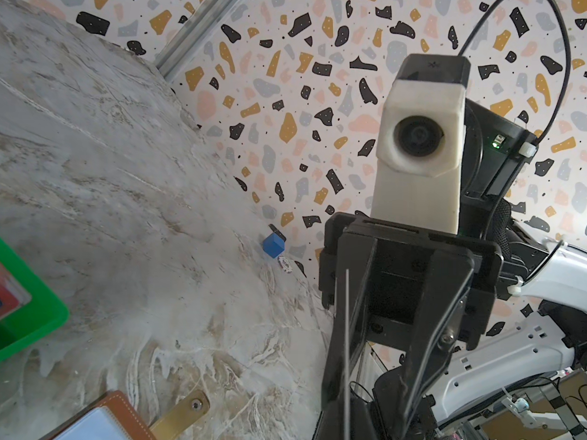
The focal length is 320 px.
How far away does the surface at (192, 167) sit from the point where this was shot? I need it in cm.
62.3 cm
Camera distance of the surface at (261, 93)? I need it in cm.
78.5 cm
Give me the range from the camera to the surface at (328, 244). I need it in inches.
7.9 in
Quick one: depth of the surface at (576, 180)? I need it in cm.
58.4 cm
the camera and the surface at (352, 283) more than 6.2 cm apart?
yep
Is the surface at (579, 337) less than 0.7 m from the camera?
yep
